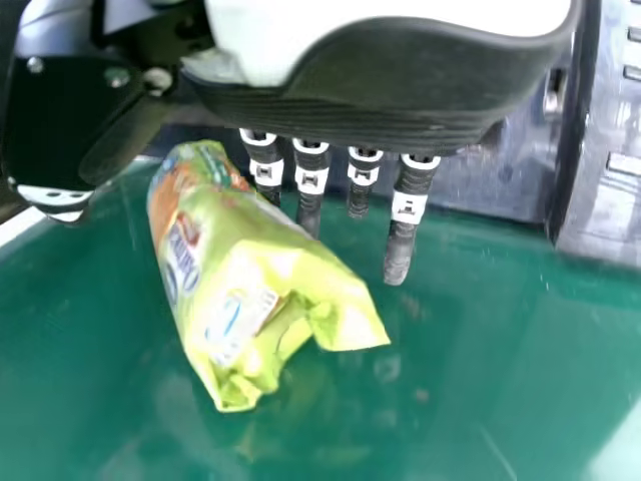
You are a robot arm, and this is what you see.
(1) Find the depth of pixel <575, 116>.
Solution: 0.158 m.
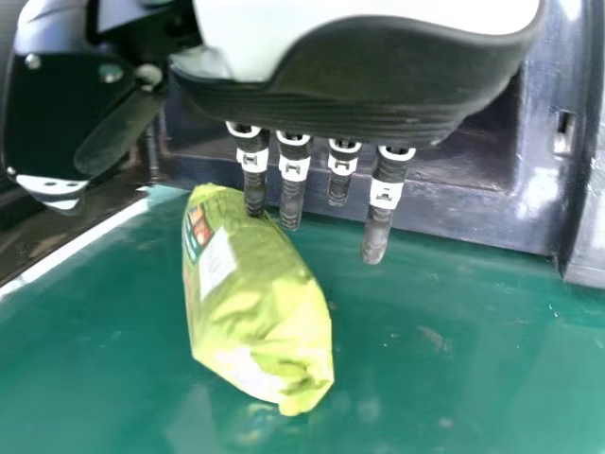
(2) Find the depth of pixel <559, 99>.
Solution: 0.160 m.
